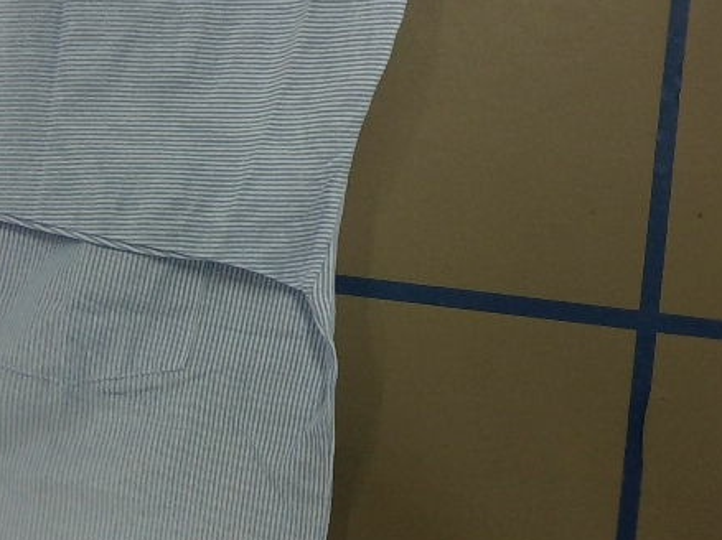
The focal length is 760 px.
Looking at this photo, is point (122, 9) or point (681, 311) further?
point (681, 311)

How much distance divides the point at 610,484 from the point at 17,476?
0.30m

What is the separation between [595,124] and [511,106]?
44mm

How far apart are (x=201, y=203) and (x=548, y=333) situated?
0.613 ft

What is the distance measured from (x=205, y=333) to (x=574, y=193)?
0.662 feet

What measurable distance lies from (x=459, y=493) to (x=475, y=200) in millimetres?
148

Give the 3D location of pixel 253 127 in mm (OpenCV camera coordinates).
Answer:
(-54, -71, 375)

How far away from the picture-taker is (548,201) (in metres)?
0.40

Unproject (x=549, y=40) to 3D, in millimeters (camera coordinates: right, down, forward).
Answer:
(98, -120, 396)

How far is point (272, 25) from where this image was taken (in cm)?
37.8

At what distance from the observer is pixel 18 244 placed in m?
0.37

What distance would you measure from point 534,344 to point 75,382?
230 millimetres

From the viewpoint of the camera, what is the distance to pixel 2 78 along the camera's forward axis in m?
0.37

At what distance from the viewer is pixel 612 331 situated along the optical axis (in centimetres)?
39.9

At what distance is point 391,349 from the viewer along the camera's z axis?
0.39 m

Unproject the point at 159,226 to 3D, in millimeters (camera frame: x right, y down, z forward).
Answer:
(-100, -21, 370)

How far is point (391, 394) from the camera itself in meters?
0.39

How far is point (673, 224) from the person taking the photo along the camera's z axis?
0.40 m

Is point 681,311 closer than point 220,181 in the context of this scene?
No

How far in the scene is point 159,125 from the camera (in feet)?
1.23
